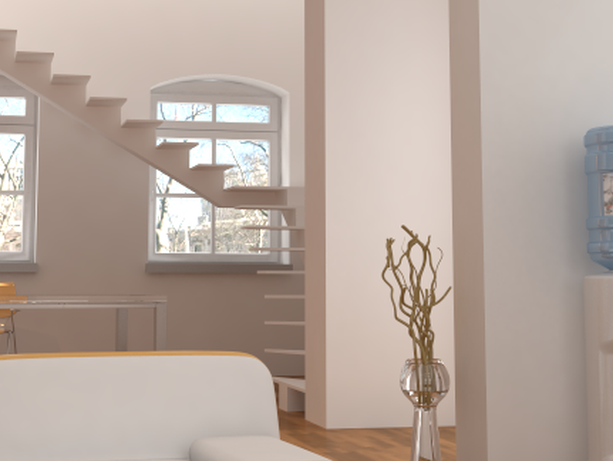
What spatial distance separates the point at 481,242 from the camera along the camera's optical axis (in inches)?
208

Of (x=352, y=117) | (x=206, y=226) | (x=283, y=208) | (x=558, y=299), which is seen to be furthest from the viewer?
(x=206, y=226)

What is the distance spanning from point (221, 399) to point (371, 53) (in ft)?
14.1

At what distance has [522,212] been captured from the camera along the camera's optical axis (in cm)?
531

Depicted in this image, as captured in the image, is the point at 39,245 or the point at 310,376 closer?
the point at 310,376

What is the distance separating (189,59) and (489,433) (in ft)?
22.7

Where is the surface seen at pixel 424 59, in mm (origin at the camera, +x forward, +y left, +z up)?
(7834, -736, 1069)

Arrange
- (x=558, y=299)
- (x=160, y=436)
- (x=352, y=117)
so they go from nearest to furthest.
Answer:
(x=160, y=436), (x=558, y=299), (x=352, y=117)

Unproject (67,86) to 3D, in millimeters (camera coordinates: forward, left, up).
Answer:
(10513, 2016, 1215)

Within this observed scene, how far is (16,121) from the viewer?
11381 mm

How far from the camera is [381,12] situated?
777 cm

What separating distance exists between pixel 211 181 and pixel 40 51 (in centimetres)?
198

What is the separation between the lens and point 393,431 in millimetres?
7476

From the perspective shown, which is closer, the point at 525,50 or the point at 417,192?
the point at 525,50

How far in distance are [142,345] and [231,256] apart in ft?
3.97

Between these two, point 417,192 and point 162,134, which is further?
point 162,134

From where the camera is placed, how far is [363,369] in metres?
7.66

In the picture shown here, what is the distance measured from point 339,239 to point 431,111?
100 cm

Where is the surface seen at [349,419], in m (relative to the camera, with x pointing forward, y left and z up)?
(7.63, -0.25, -1.11)

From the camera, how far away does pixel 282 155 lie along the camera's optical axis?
11946 millimetres

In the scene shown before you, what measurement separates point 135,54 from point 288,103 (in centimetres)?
149

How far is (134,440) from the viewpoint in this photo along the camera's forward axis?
12.1 ft

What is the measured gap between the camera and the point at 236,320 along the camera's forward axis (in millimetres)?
11493
